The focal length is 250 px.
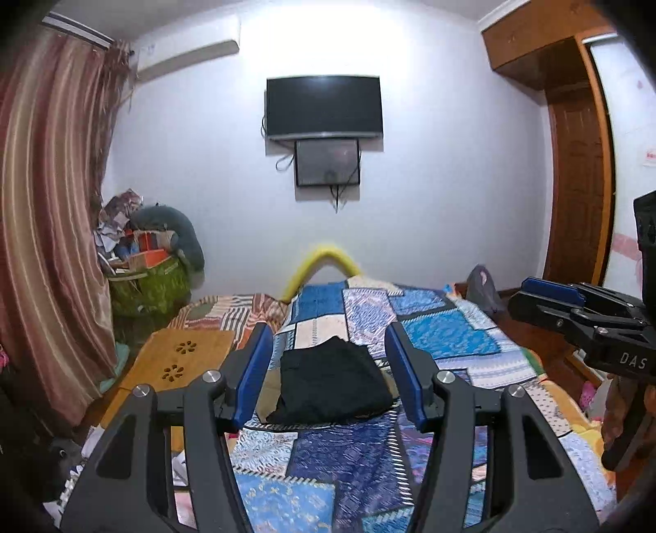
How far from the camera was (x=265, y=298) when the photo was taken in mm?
1118

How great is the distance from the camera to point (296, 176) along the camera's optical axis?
1.497 meters

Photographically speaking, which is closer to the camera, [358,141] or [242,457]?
[242,457]

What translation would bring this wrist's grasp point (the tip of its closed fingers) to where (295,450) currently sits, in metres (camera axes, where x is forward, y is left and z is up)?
(0.244, 0.063, -0.311)

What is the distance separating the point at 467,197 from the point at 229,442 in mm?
1981

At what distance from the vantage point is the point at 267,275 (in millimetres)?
1723

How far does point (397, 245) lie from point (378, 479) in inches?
61.94

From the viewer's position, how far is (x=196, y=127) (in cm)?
138.1

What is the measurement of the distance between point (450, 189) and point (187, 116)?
1.974 metres

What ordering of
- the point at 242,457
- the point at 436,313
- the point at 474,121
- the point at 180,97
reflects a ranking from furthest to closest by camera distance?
the point at 474,121 > the point at 180,97 > the point at 436,313 > the point at 242,457

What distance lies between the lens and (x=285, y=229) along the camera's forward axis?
1644 millimetres

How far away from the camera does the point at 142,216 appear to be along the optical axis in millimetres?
1336

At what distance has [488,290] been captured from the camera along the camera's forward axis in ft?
5.321

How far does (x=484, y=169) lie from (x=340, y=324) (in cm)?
169.7

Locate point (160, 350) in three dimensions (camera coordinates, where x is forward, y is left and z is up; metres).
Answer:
(0.703, 0.588, -0.298)

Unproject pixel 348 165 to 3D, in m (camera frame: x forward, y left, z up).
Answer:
(1.477, -0.121, 0.617)

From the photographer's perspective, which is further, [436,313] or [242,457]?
[436,313]

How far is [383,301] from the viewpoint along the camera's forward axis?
892 mm

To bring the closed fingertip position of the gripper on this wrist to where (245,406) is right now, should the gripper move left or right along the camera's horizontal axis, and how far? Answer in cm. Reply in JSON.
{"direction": "left", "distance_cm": 2.9}

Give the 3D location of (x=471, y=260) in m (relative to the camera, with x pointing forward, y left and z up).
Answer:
(1.824, -1.160, 0.037)

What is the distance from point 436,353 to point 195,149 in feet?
5.847

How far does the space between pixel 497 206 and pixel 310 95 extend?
5.387ft

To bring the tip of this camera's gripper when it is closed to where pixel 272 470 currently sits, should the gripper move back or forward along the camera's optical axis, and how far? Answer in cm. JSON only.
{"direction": "forward", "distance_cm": 18.5}

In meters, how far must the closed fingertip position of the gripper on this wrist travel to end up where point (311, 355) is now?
0.508

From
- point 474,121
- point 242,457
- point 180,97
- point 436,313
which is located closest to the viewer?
point 242,457

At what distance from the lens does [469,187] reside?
1.637 m
